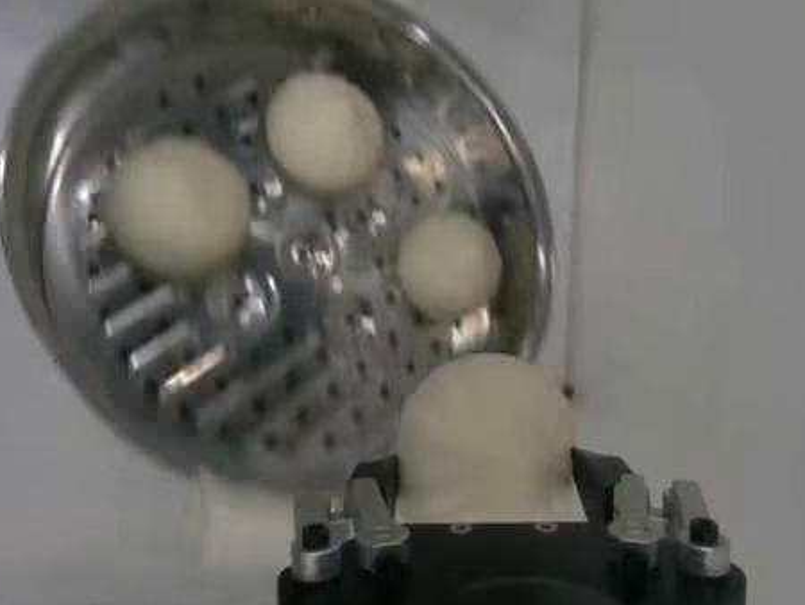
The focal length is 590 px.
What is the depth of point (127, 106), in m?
0.350
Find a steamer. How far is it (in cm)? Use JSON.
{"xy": [271, 226], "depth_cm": 38.2}
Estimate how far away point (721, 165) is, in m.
0.525
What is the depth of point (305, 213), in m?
0.394
